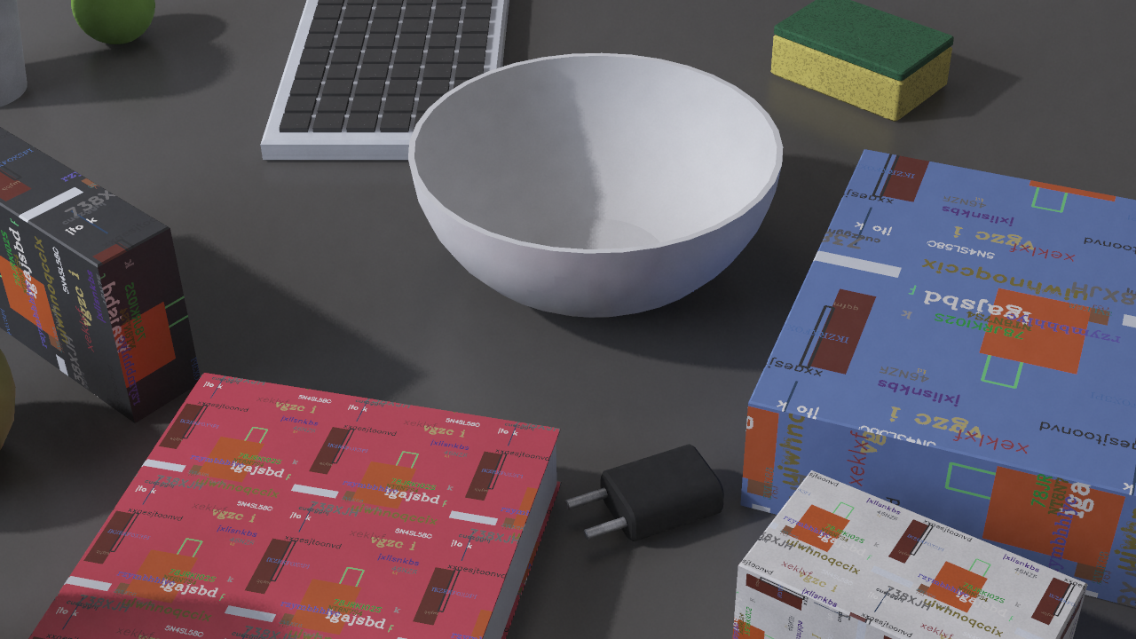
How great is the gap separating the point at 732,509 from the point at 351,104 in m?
0.374

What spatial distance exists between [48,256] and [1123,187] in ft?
1.838

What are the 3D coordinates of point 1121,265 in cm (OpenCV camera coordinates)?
(24.8, -2.4, 72.0)

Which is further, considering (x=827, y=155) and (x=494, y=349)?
(x=827, y=155)

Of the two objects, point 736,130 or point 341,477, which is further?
point 736,130

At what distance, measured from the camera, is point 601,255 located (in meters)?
0.710

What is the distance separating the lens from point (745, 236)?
749 millimetres

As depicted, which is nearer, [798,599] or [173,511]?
[798,599]

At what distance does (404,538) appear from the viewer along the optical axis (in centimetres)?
63.1

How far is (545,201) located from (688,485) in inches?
9.30

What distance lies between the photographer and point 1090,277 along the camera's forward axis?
713 mm

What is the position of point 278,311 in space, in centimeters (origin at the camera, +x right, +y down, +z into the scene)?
(-14.4, -0.4, 79.8)

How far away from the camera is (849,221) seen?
75.0 centimetres

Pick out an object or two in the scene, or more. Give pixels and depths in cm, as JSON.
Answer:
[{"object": "sponge", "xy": [862, 56], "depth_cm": 92.7}]

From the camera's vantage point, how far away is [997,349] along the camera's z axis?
674mm

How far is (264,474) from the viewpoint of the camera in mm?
660

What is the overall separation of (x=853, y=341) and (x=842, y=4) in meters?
0.362

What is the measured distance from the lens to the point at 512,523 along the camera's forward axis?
25.05 inches
